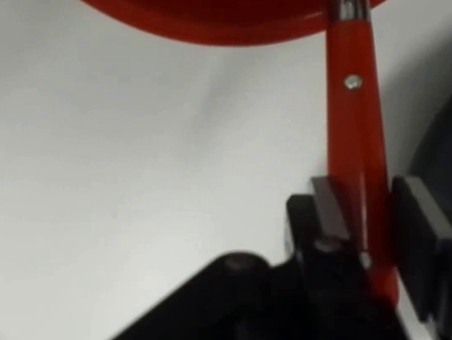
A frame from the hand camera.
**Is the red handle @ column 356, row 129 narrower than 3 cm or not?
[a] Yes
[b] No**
a

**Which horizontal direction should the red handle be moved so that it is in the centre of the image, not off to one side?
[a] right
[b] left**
b

